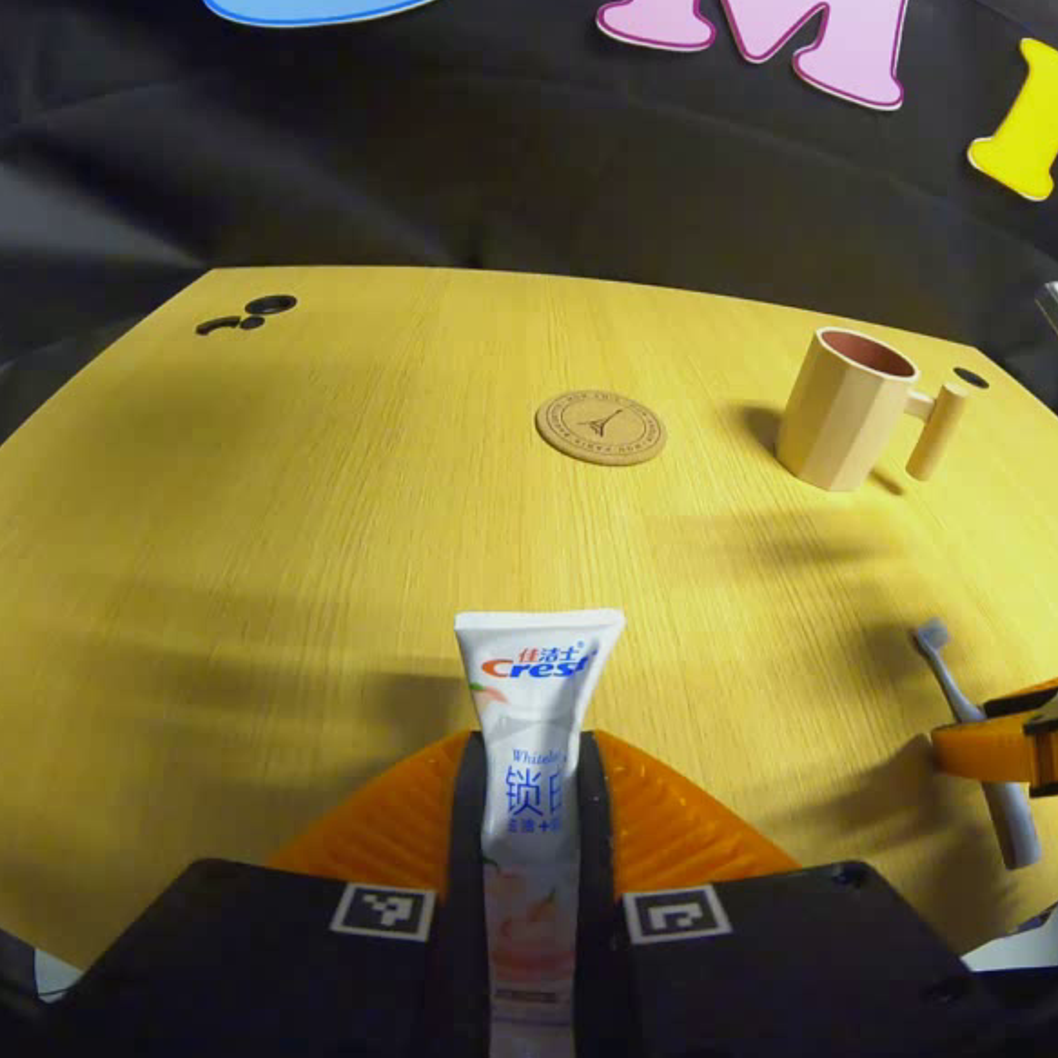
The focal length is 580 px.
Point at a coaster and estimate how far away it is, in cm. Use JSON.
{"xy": [599, 427], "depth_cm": 41.1}
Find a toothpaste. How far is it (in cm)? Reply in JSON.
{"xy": [536, 763], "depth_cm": 11.7}
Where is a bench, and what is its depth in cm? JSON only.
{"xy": [233, 545], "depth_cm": 28.1}
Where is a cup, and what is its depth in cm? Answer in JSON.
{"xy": [846, 409], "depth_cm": 33.9}
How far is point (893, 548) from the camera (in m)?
0.332
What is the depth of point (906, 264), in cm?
60.6
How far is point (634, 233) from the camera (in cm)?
60.7
